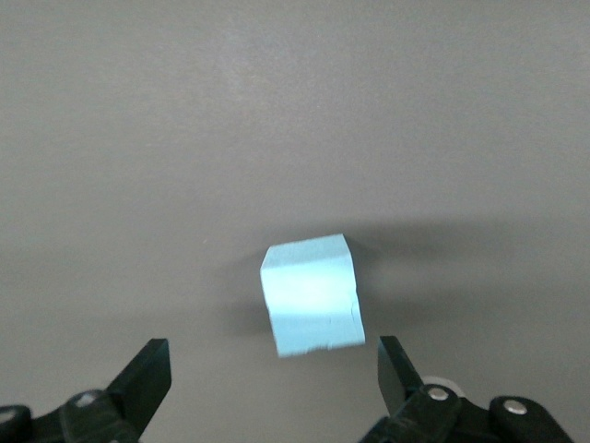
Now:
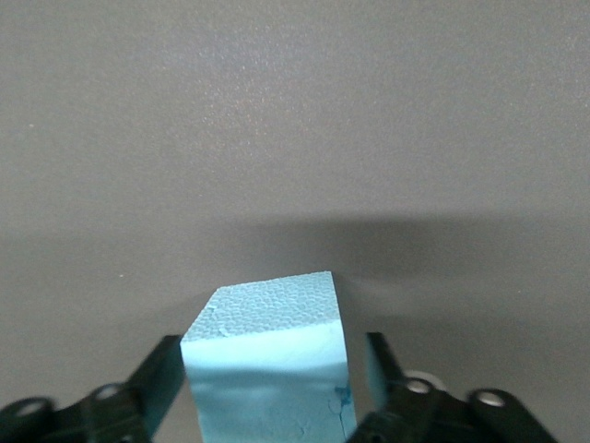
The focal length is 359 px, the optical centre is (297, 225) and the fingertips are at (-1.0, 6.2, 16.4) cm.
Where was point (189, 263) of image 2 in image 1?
[250, 232]
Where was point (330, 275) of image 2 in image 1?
[342, 235]
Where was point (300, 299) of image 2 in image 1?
[325, 248]
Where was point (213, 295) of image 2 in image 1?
[270, 251]
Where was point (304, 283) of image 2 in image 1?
[326, 241]
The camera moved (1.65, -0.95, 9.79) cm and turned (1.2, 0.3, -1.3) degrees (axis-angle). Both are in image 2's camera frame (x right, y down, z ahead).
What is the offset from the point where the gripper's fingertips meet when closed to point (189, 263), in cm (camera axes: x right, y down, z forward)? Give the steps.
Match in image 1: (250, 232)
Lens distortion: small
Without the rotation = (250, 232) rotated by (-1.2, -0.3, 1.3) degrees = (248, 238)
Disparity in x = 248 - 189 = 59 px
Pixels from centre = 248 - 297 = -49 px
Depth = (focal length × move right - pixels from centre × move ahead) / disparity = (359 × 1.65 - (-49) × 9.79) / 59 = (592.35 - (-479.71)) / 59 = 1072.06 / 59 = 18.2 cm
Right of the camera = (x - centre x) × depth / focal length = (189 - 297) × 18.2 / 359 = -5.5 cm
Down from the camera = (y - centre y) × depth / focal length = (263 - 225) × 18.2 / 359 = 1.9 cm
From the fingertips = (right, down, depth) - fingertips = (-5.5, 1.9, 18.2) - (-1.0, 6.2, 16.4) = (-4.5, -4.3, 1.8) cm
Between the fingers? no
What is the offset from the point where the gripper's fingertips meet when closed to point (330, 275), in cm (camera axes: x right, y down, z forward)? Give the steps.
Match in image 1: (342, 235)
Lens distortion: small
Without the rotation = (342, 235) rotated by (-1.2, -0.3, 1.3) degrees = (340, 244)
Disparity in y = 244 - 275 = -31 px
Pixels from centre = 244 - 225 = 19 px
Depth = (focal length × move down - pixels from centre × move ahead) / disparity = (359 × (-0.95) - 19 × 9.79) / (-31) = (-341.05 - 186.01) / (-31) = -527.06 / (-31) = 17.0 cm
Right of the camera = (x - centre x) × depth / focal length = (330 - 297) × 17.0 / 359 = 1.6 cm
Down from the camera = (y - centre y) × depth / focal length = (275 - 225) × 17.0 / 359 = 2.4 cm
From the fingertips = (right, down, depth) - fingertips = (1.6, 2.4, 17.0) - (-1.0, 6.2, 16.4) = (2.6, -3.8, 0.6) cm
Between the fingers? no
